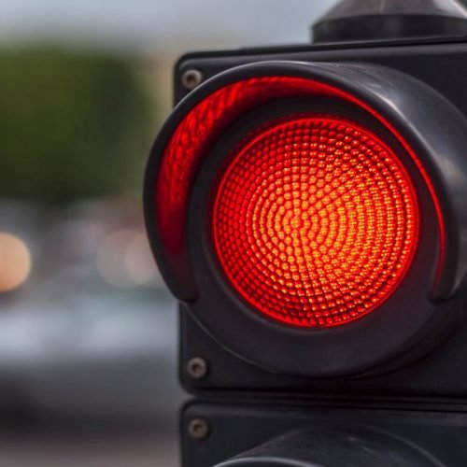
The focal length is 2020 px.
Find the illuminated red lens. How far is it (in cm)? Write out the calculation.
Location: (315, 220)
Endpoints: (313, 327), (318, 116)
Apparent size = √((318 − 313)² + (327 − 116)²) = 211 px
Actual size ≈ 20.0 cm
Distance = focal length × actual size / apparent size = 2020 × 20.0 / 211 = 191.5 cm
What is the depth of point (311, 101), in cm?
191.8
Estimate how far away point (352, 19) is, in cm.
195.5
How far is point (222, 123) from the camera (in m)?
1.930
